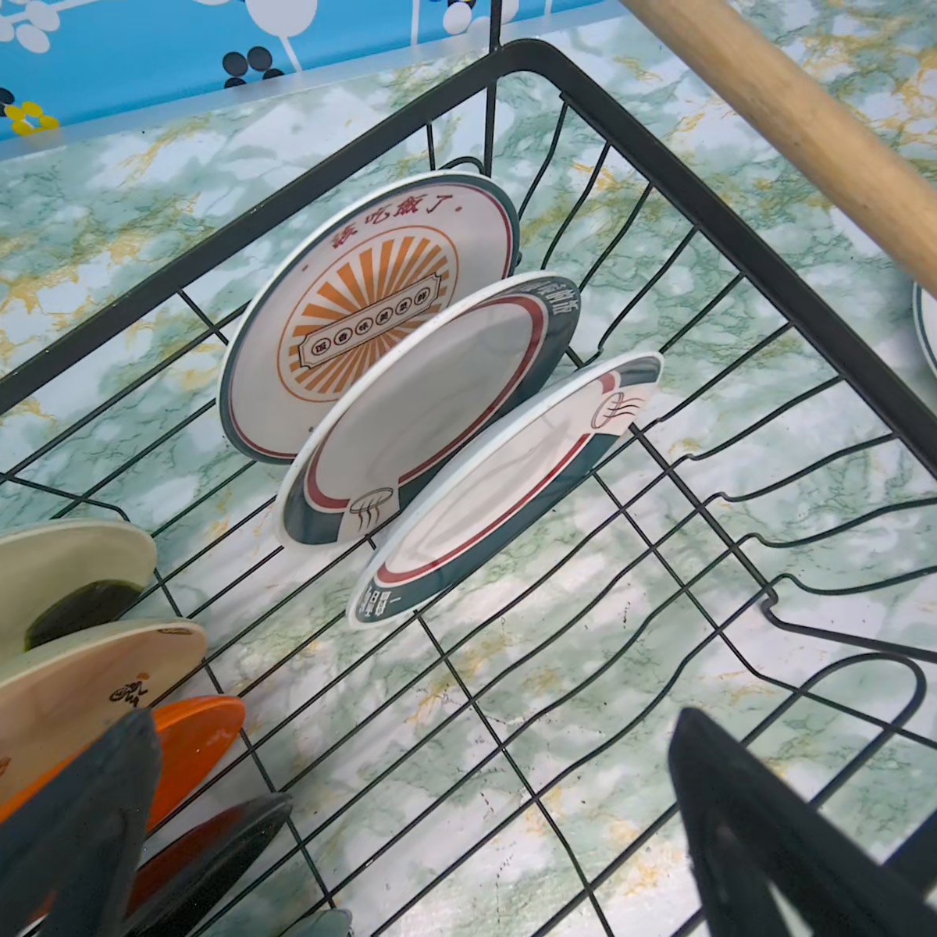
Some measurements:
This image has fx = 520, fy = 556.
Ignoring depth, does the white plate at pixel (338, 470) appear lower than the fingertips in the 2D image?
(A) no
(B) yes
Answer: A
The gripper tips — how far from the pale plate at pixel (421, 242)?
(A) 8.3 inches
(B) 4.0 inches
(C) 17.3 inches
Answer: A
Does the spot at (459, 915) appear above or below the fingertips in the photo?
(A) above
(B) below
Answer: B
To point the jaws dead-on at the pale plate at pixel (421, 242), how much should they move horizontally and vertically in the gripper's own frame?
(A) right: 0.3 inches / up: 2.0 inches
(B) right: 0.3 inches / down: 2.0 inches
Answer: A
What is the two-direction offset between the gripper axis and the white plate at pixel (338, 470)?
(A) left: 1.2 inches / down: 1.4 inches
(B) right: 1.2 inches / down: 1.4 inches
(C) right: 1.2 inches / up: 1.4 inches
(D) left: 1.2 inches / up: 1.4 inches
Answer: A
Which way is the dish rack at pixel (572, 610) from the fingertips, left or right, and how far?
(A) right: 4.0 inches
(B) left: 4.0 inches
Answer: A
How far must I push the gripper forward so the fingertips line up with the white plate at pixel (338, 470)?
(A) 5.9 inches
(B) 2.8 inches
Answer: A
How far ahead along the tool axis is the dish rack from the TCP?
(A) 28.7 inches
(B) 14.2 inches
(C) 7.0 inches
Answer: C
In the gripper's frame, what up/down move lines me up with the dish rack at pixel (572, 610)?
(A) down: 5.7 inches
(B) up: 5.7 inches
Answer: A
